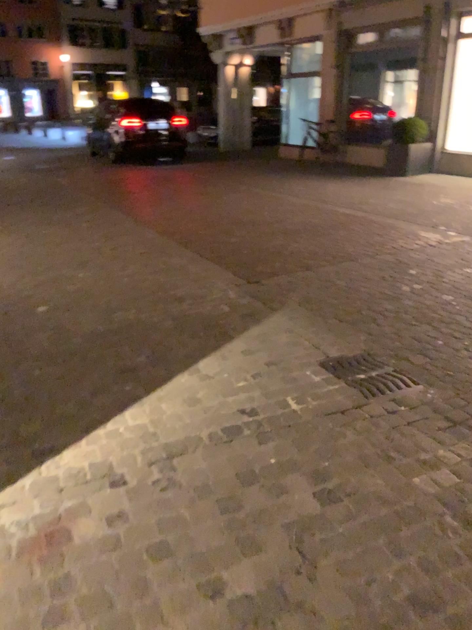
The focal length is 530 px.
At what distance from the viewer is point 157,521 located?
1.82m

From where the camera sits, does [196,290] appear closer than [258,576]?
No

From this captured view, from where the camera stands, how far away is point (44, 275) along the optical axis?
15.2ft

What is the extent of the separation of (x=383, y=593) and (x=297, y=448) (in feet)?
2.46

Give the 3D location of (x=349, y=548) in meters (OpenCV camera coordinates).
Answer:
(0.37, 0.78, 1.71)

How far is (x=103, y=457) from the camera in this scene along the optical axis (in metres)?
2.16

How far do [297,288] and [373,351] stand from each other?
1.21 metres

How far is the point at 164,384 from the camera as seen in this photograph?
9.12 ft

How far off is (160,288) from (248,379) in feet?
5.60

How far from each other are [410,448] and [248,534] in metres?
0.85

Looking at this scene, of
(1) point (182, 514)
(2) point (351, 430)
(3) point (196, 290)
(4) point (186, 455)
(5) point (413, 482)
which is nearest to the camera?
(1) point (182, 514)

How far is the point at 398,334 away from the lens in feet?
11.0

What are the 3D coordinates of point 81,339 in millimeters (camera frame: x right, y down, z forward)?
(-972, 199, 3328)

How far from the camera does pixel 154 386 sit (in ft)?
9.04

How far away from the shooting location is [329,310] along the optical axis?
377 centimetres

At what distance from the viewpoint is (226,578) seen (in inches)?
63.0

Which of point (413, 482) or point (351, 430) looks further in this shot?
point (351, 430)

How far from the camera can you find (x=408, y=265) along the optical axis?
15.1ft

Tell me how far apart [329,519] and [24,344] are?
7.32ft

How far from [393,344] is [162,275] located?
7.15 feet

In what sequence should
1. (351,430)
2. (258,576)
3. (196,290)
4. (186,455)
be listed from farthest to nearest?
(196,290) → (351,430) → (186,455) → (258,576)

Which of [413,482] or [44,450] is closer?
[413,482]

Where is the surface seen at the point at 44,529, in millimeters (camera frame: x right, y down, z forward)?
(-649, 751, 1791)
